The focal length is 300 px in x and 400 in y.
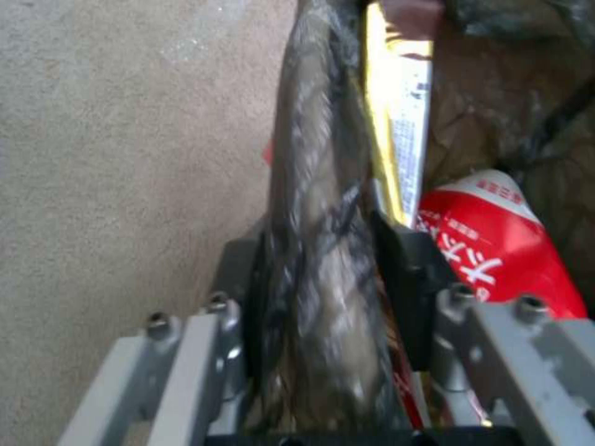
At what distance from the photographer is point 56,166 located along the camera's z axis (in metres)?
0.307

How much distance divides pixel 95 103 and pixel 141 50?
0.226 feet

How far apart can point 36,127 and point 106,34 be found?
0.106m

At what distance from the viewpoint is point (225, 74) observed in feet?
1.229

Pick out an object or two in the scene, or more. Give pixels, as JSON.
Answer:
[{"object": "dark bag liner", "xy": [322, 247]}]

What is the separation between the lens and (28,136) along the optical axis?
11.83 inches

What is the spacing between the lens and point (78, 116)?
319 mm

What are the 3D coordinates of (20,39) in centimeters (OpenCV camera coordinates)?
(-28.6, -14.5, 31.0)

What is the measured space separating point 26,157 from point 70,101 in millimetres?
60

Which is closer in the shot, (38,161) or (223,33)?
(38,161)

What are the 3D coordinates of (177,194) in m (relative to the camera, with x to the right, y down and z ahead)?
(-0.137, -0.028, 0.348)

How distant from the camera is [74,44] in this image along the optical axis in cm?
32.6

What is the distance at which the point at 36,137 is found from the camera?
303 mm

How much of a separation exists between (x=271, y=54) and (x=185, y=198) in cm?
18.2

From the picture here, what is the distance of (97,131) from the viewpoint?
32.4 cm

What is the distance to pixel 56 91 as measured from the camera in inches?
12.38
